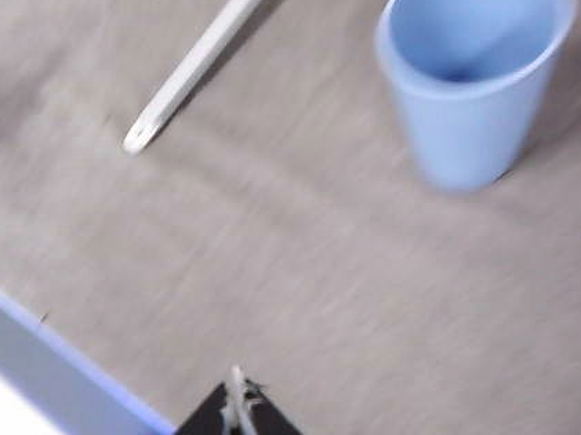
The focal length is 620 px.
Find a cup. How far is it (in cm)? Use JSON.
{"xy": [476, 24], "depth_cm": 34.1}
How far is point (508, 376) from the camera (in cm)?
33.1
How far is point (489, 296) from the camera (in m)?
0.349
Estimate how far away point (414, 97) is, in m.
0.304
